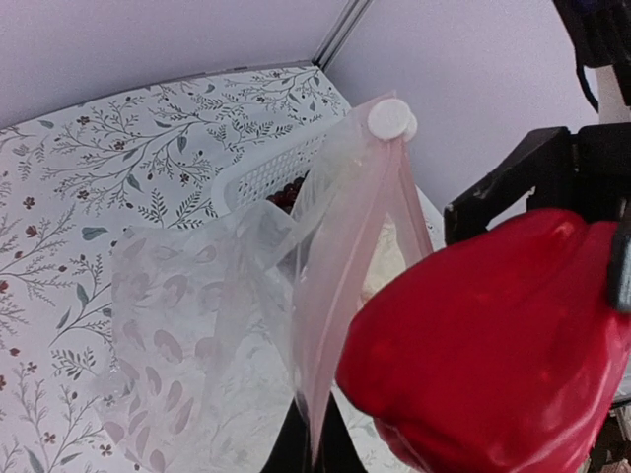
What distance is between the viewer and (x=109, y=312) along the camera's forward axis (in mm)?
313

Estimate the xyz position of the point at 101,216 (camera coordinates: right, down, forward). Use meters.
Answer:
(-0.254, -0.019, 0.350)

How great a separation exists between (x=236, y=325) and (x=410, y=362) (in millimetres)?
304

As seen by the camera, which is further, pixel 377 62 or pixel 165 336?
pixel 377 62

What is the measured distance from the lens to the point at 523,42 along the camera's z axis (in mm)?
420

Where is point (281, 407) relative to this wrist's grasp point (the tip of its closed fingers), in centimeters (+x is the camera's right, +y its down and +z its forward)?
(-3.3, 13.6, 23.4)

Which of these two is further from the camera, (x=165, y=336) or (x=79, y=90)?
(x=79, y=90)

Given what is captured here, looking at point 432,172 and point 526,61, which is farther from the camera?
point 432,172

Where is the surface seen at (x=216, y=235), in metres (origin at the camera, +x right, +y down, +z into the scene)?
(-0.110, 0.003, 0.377)

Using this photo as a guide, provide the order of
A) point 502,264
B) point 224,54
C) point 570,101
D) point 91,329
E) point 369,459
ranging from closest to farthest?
point 502,264, point 91,329, point 369,459, point 570,101, point 224,54

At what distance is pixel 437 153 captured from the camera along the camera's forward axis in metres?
0.625

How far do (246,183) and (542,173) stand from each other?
310mm

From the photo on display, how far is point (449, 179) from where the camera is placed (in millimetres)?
630

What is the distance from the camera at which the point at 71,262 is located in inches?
12.30

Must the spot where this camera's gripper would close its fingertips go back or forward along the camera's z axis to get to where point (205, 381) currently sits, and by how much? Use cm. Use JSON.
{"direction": "forward", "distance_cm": 21.9}

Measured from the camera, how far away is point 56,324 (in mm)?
278

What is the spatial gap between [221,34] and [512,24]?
49.1cm

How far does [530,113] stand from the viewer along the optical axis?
1.520 feet

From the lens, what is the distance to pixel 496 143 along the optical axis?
0.531 m

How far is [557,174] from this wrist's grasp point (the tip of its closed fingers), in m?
0.123

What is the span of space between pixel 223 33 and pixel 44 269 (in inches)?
17.62

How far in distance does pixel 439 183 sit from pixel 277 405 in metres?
0.522

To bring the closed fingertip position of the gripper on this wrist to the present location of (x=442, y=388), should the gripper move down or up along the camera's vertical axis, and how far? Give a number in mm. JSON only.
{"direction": "up", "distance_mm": 24}

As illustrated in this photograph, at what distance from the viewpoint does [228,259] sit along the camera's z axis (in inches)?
14.29

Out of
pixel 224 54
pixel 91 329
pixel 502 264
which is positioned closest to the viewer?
pixel 502 264

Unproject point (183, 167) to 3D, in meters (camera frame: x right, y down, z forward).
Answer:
(-0.175, -0.089, 0.431)

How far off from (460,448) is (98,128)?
510 millimetres
